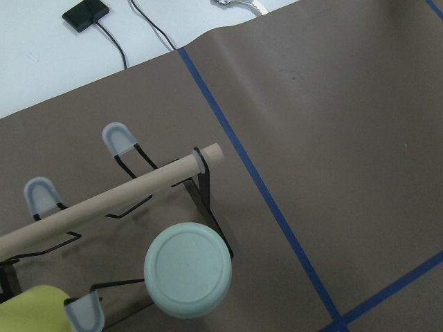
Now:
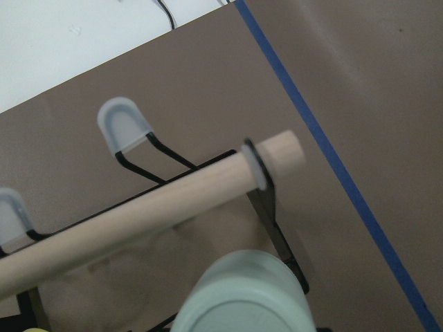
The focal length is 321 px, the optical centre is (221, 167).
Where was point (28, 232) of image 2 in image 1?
[57, 204]
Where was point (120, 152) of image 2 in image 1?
[117, 155]
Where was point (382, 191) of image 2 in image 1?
[281, 188]
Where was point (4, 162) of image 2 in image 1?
out of view
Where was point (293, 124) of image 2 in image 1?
[221, 141]
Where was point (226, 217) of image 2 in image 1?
[174, 209]
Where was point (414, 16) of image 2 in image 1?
[302, 69]
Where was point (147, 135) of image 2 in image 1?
[134, 145]
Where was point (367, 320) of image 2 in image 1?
[273, 275]
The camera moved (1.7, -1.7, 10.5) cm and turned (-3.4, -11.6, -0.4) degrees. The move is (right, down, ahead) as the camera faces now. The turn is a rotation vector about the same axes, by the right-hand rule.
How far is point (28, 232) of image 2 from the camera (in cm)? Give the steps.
Match in image 1: (57, 204)
Lens distortion: small
Corrected for the turn = (57, 204) rotated by (3.4, 11.6, 0.4) degrees = (133, 182)
Parallax in x = 133 - 28 = 105 px
Pixels from centre = 133 - 221 = -88 px
Depth = (focal length * move right - pixels from centre * move ahead) / parallax = (321 * 1.7 - (-88) * 10.5) / 105 = (545.7 - (-924)) / 105 = 1469.7 / 105 = 14.0 cm
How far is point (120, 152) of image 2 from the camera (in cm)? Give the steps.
Match in image 1: (117, 155)
Lens distortion: small
Corrected for the turn = (117, 155) rotated by (3.4, 11.6, 0.4) degrees = (185, 136)
Parallax in x = 185 - 120 = 65 px
Pixels from centre = 185 - 221 = -36 px
Depth = (focal length * move right - pixels from centre * move ahead) / parallax = (321 * 1.7 - (-36) * 10.5) / 65 = (545.7 - (-378)) / 65 = 923.7 / 65 = 14.2 cm
